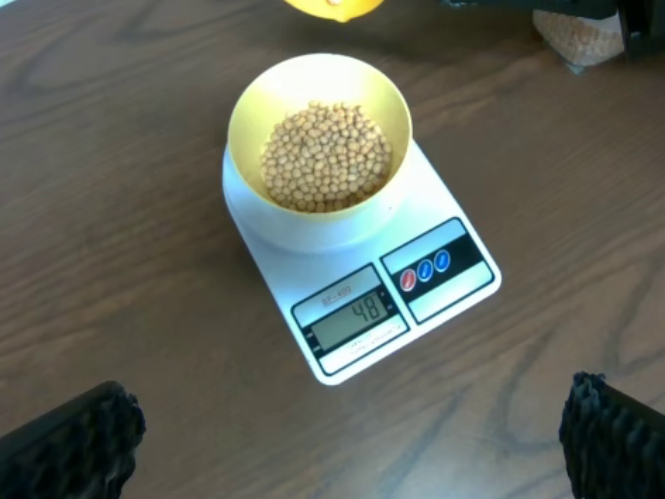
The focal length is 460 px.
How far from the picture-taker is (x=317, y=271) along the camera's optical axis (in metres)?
0.330

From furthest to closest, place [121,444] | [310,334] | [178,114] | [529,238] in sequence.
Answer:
[178,114] > [529,238] > [310,334] > [121,444]

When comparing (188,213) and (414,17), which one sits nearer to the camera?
(188,213)

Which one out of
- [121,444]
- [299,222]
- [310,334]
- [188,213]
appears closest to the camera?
[121,444]

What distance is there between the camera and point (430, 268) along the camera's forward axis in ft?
1.083

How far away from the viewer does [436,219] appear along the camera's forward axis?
0.338m

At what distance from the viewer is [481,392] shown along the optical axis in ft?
1.040

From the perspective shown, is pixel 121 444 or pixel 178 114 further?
pixel 178 114

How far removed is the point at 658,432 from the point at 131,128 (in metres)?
0.428

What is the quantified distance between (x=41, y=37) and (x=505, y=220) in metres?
0.462

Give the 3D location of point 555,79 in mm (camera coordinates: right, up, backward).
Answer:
(197, 150, -393)

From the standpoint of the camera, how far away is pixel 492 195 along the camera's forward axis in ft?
1.190

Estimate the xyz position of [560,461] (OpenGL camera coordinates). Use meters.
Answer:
(0.153, -0.143, -0.299)

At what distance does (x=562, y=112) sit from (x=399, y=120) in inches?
6.77

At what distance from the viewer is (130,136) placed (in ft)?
1.329

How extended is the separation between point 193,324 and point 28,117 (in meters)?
0.253

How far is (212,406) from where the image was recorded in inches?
12.94

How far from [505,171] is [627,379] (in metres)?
0.179

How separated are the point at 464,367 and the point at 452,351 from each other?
0.043 ft

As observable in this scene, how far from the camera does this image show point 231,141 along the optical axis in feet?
0.977

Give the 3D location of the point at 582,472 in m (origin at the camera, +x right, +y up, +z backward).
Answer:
(0.052, -0.047, -0.093)

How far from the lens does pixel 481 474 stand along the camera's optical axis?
301 mm
